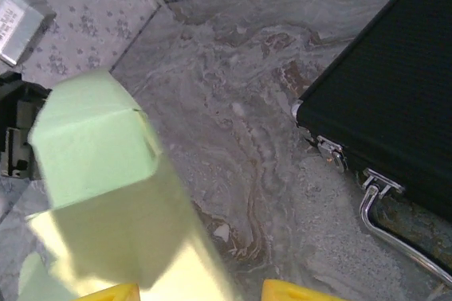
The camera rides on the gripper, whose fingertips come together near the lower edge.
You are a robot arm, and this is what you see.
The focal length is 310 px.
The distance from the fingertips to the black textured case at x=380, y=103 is 9.0 inches.
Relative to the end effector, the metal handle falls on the right.
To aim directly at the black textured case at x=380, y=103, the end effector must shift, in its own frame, up.
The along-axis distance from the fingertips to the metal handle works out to 6.0 inches.
